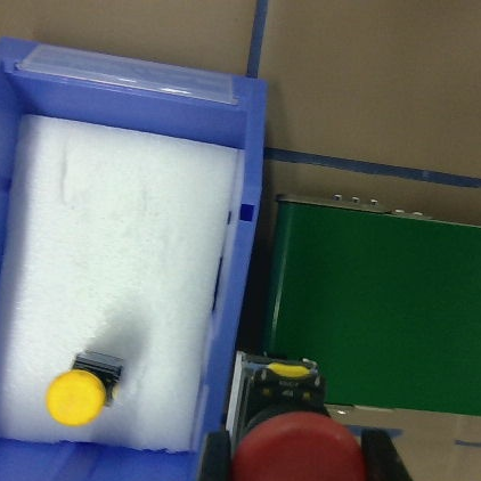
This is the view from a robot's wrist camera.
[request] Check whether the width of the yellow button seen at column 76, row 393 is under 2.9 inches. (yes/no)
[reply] Yes
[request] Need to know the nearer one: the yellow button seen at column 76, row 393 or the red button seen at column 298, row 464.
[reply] The red button
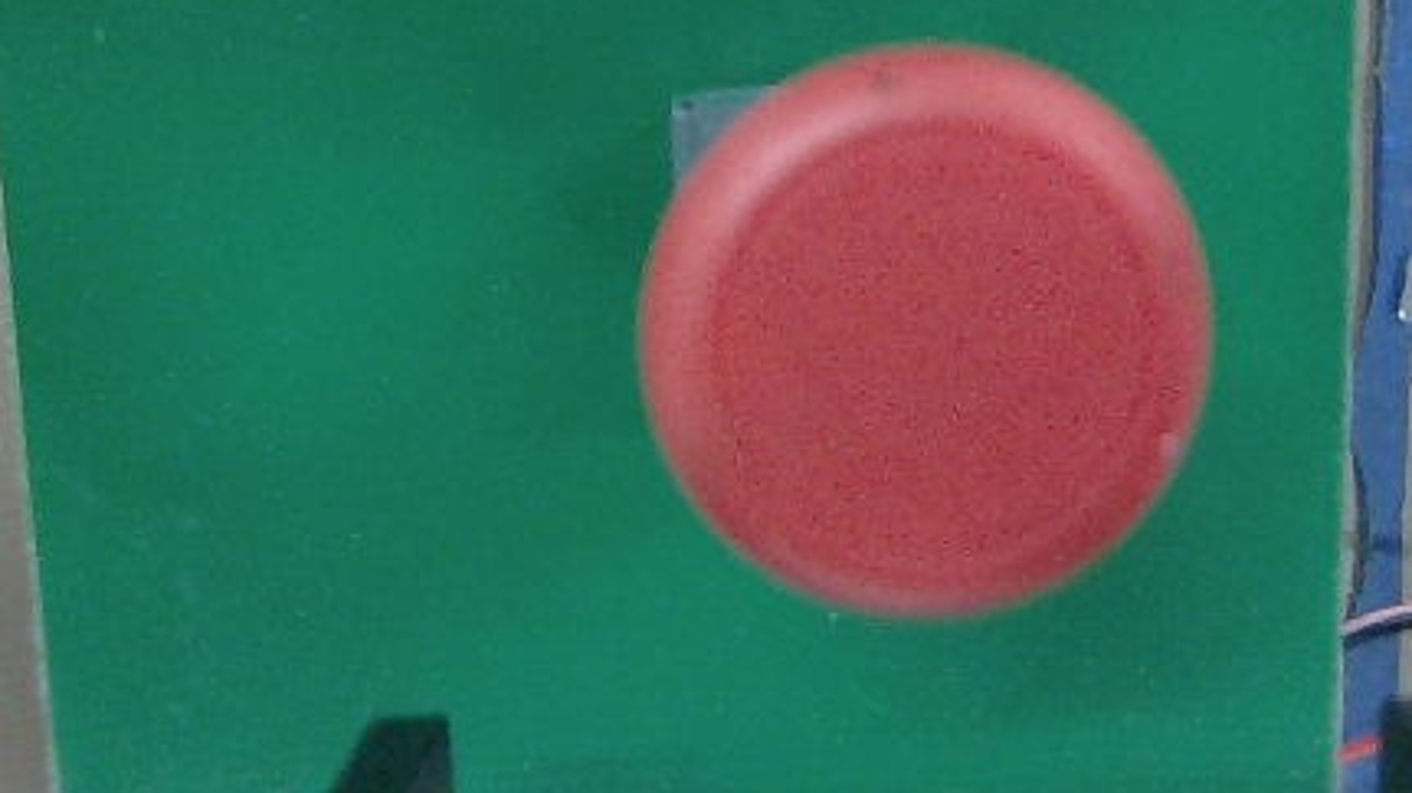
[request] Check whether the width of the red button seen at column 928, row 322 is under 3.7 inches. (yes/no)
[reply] Yes
